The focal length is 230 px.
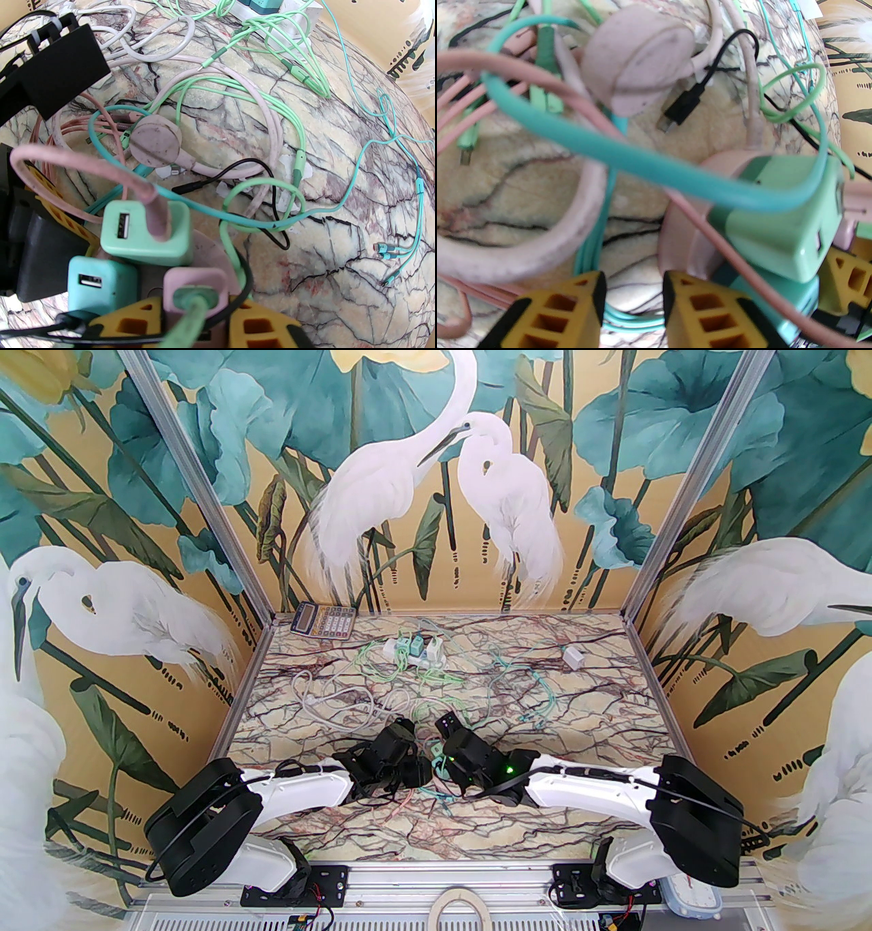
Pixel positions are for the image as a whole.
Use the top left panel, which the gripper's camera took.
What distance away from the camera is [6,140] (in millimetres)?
182

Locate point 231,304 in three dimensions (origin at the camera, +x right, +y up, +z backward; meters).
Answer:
(0.013, -0.045, -0.071)

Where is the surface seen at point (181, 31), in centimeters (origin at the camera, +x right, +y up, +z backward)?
(-1.8, 18.7, -25.1)

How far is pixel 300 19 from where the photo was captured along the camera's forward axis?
7.61 inches

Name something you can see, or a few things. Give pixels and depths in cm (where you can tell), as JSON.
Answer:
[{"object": "flat round pink cord plug", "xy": [155, 143]}, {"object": "light green adapter", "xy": [146, 234], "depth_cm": 9.1}, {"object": "teal adapter", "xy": [101, 282], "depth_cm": 8.6}, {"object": "round pink socket", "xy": [208, 249], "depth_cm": 10.8}]

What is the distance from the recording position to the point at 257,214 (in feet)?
0.589

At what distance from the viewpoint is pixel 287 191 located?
0.189 m

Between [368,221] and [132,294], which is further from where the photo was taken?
[368,221]

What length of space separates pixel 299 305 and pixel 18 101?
0.244 metres

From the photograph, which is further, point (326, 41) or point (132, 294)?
point (326, 41)

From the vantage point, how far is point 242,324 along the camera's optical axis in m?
0.062

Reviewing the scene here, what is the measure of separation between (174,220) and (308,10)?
26.8 centimetres

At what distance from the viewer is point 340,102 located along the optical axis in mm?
237

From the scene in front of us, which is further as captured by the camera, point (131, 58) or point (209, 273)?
point (131, 58)

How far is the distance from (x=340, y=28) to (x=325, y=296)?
506mm

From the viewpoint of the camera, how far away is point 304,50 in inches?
9.43

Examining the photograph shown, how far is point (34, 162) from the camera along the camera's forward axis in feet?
0.570

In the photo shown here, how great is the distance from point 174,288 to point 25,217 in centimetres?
7.1
